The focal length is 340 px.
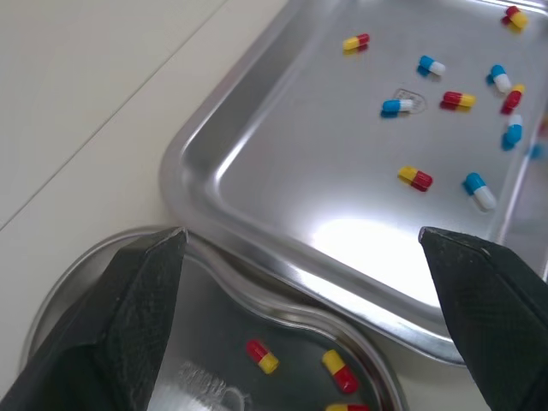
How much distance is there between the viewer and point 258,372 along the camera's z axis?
16.4 cm

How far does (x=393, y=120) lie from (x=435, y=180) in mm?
53

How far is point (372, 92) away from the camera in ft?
0.801

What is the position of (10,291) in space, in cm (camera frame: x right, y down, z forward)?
(-16.0, 5.0, 19.5)

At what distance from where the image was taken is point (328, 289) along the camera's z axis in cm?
15.4

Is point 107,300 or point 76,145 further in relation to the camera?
point 76,145

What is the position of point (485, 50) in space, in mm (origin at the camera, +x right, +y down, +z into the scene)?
(155, -119, 253)

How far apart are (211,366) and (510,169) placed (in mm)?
203

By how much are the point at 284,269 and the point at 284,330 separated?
1.25 inches

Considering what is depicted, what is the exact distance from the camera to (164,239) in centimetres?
8.5

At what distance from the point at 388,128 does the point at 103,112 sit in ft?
0.721

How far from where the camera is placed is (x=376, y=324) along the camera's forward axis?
144 mm

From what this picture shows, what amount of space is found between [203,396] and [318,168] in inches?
5.70

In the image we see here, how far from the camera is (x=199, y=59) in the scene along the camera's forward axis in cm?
28.1

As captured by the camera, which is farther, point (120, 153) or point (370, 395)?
point (120, 153)

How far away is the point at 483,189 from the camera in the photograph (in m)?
0.193

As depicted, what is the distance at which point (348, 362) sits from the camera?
150 millimetres

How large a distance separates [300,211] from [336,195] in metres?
0.025

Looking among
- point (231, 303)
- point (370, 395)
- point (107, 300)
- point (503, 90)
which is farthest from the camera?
point (503, 90)

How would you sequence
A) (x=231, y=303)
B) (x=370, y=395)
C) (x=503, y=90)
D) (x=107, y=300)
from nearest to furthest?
(x=107, y=300), (x=370, y=395), (x=231, y=303), (x=503, y=90)

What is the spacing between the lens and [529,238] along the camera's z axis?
175 millimetres

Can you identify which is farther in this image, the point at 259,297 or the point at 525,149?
the point at 525,149

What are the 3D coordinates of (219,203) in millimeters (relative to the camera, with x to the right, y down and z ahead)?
(-38, -2, 212)
